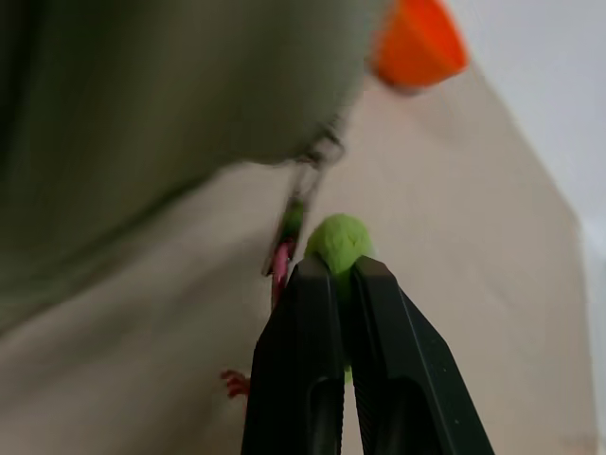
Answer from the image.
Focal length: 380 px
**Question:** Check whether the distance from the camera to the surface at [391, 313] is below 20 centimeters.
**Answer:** yes

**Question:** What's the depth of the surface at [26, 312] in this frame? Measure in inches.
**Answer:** 4

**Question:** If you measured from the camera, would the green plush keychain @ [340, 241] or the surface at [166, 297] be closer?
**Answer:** green plush keychain @ [340, 241]

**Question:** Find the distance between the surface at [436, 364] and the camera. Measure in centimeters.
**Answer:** 6

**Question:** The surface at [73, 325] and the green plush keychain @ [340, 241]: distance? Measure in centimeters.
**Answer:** 8

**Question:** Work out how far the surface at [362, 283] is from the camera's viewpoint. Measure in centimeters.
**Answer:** 8

